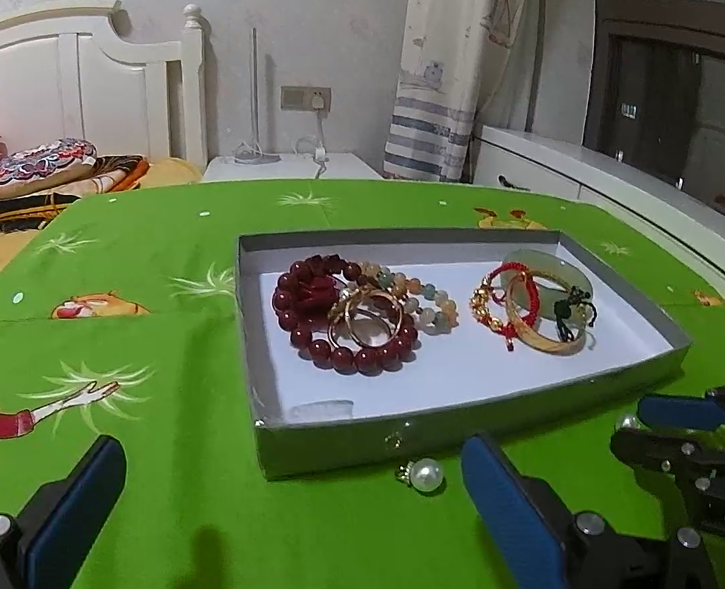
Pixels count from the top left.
Which is closer: the green cloth at [229, 552], the surface at [95, 215]?
[A] the surface at [95, 215] [B] the green cloth at [229, 552]
[B] the green cloth at [229, 552]
what depth is the surface at [5, 44] at
[A] 81.0 centimeters [B] 172.4 centimeters
[A] 81.0 centimeters
the depth at the surface at [373, 514]?
[A] 3.9 centimeters [B] 26.6 centimeters [C] 14.0 centimeters [D] 7.4 centimeters
[C] 14.0 centimeters
What's the range from the camera to the surface at [207, 319]?
[A] 23.1 centimeters [B] 12.4 centimeters
[A] 23.1 centimeters
Which one is deeper in the image, the surface at [198, 166] or the surface at [605, 197]?
[A] the surface at [605, 197] [B] the surface at [198, 166]
[B] the surface at [198, 166]
How much distance separates the camera from the surface at [603, 305]?
[A] 56.0 centimeters [B] 30.0 centimeters [C] 16.1 centimeters
[B] 30.0 centimeters
Estimate the true distance between the surface at [605, 197] and the green cloth at [229, 552].
[A] 71.8 centimeters [B] 36.0 centimeters
[A] 71.8 centimeters
